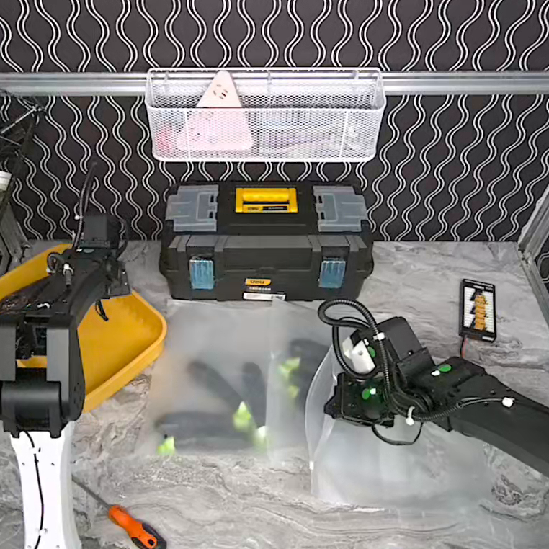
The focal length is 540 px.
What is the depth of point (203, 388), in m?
0.975
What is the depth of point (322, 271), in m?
1.026
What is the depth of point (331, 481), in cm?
84.2
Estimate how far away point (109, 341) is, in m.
1.114
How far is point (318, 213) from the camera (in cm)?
103.7
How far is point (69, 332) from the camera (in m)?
0.610
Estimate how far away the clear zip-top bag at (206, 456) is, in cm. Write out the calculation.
Endpoints: (145, 452), (266, 459)
Real size ≈ 20.3 cm
Apparent size = sqrt((266 - 145)^2 + (459 - 452)^2) = 121 px
Distance = focal length * real size / apparent size = 540 * 20.3 / 121 = 90.6 cm
